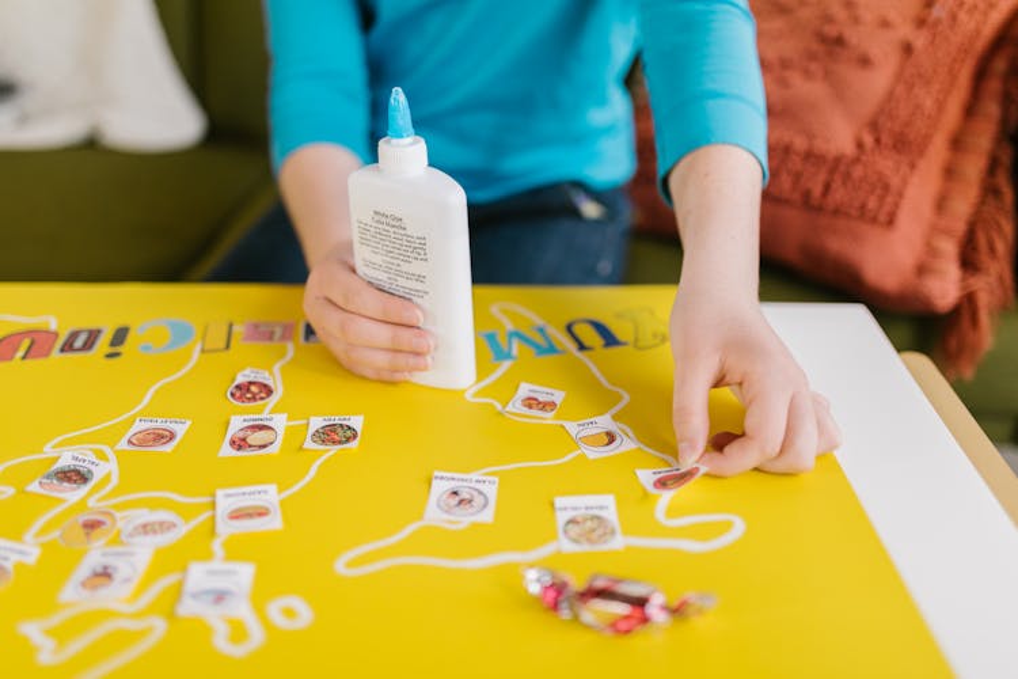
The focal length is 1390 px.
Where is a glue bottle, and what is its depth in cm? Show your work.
Location: (417, 242)
Edge pixels: (392, 90), (458, 386)
Span in the image = √((458 - 392)² + (386 - 90)²) = 303 px
True span ≈ 17.0 cm
Distance = focal length · true span / span in the image = 1390 · 17.0 / 303 = 78.0 cm
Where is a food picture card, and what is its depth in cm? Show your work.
Location: (106, 575)
Edge pixels: (59, 598), (151, 554)
Span in the image = √((151 - 59)² + (598 - 554)²) = 102 px
True span ≈ 5.1 cm
Distance = focal length · true span / span in the image = 1390 · 5.1 / 102 = 69.5 cm
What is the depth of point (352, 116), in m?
1.043
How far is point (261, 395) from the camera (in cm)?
84.1
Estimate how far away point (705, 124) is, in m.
0.888
